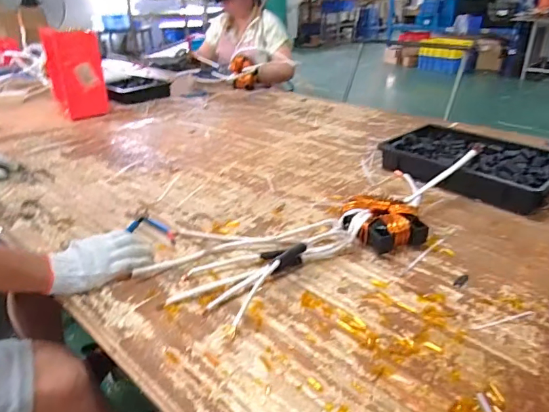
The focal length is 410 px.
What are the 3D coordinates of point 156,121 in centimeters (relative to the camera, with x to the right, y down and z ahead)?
(-41.1, -29.5, 143.4)

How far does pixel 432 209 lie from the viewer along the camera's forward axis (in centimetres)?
83.8

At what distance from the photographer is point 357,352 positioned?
1.734 ft

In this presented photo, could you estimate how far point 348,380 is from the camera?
49.4 centimetres

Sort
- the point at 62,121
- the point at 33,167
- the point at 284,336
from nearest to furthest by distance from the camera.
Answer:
the point at 284,336, the point at 33,167, the point at 62,121

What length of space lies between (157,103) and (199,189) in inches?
33.13

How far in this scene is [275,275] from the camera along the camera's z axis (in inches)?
26.29

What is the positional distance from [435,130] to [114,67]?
1.671m

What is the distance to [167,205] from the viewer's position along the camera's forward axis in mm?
887

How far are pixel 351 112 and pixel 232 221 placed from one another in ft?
2.608

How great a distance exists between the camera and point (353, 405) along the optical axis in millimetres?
467

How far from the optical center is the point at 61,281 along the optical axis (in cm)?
62.2

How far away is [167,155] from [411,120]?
770 mm

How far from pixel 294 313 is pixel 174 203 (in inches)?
16.48

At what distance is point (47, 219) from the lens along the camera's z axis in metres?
0.842

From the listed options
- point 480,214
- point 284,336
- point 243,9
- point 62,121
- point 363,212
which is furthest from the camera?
point 243,9

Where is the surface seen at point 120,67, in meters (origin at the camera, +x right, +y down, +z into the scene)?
(-0.804, -0.723, 2.149)

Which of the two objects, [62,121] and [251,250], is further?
[62,121]

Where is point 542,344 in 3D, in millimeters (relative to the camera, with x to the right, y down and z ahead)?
(345, 178, 534)

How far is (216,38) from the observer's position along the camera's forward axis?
2053mm

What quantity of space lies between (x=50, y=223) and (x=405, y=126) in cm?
99.4

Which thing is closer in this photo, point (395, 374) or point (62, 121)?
point (395, 374)

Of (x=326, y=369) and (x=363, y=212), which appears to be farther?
(x=363, y=212)
